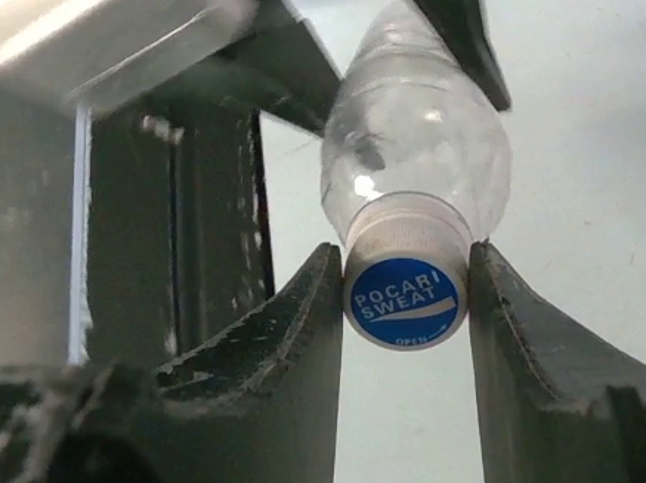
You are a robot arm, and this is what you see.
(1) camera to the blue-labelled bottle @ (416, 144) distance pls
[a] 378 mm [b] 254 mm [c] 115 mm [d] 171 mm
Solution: [d]
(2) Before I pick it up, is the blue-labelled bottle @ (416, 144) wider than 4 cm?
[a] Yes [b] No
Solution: [a]
